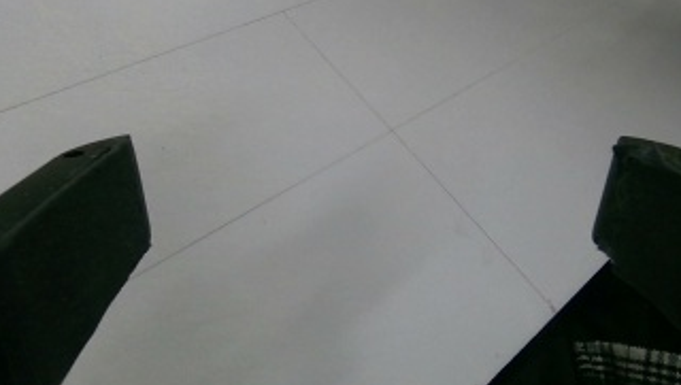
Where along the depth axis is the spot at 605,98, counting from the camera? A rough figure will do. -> 0.27 m
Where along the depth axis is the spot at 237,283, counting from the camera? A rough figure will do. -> 0.17 m
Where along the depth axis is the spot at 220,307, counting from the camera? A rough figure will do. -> 0.17 m
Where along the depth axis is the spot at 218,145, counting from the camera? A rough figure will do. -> 0.20 m
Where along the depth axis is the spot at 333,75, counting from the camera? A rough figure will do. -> 0.23 m
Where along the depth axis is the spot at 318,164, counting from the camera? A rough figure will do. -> 0.21 m
